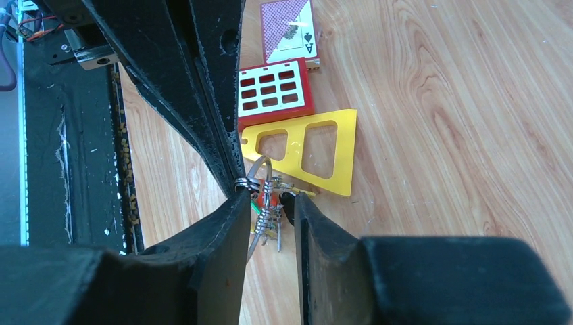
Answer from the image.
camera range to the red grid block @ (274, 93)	314 mm.
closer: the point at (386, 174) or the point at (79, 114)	The point at (386, 174).
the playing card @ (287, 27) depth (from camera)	346 mm.
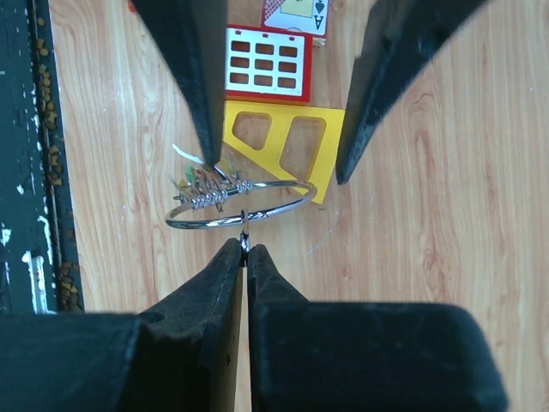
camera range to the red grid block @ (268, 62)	331 mm.
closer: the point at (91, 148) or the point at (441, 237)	The point at (91, 148).
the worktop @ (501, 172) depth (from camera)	424 mm.
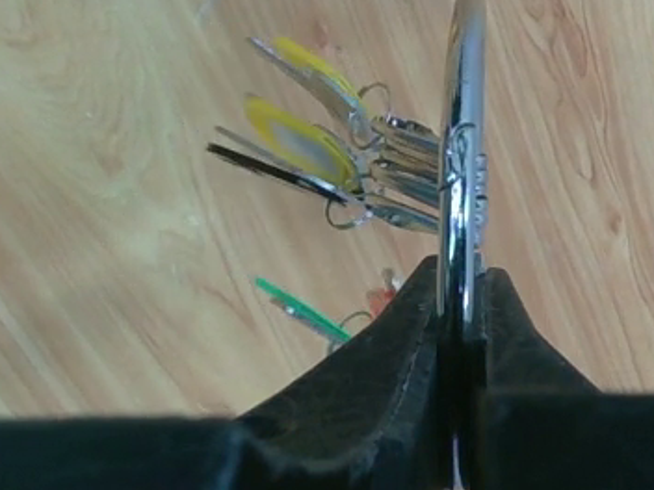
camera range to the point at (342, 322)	346 mm.
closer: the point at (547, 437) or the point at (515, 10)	The point at (547, 437).
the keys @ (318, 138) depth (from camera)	324 mm.
